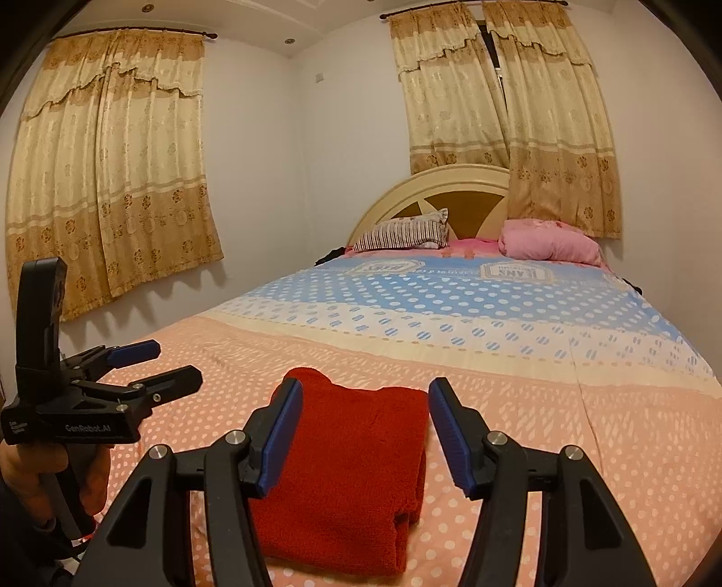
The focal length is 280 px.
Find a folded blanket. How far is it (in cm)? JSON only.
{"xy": [548, 242], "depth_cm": 110.8}
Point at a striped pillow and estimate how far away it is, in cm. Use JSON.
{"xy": [402, 233], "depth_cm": 170.8}
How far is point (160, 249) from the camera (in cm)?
132.1
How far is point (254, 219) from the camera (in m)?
1.951
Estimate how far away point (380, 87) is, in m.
1.669
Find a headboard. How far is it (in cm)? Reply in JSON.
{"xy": [451, 190], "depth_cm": 169.8}
